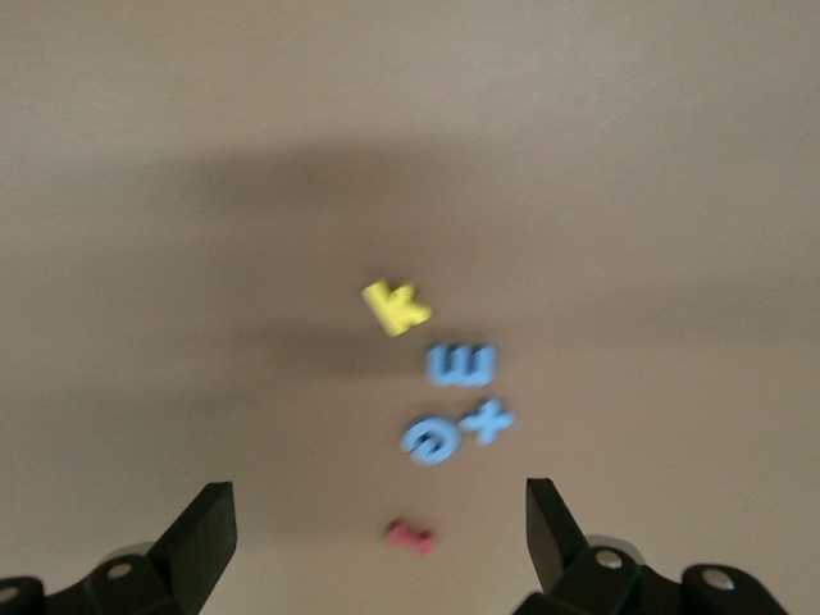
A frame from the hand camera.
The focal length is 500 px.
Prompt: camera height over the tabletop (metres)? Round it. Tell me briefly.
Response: The lens's height over the tabletop is 0.27 m.

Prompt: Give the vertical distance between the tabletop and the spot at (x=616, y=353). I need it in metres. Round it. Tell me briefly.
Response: Measured up from the tabletop, the spot at (x=616, y=353) is at 0.00 m.

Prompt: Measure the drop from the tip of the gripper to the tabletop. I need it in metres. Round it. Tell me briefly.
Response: To bring its tips level with the tabletop, the hand must descend 0.14 m.

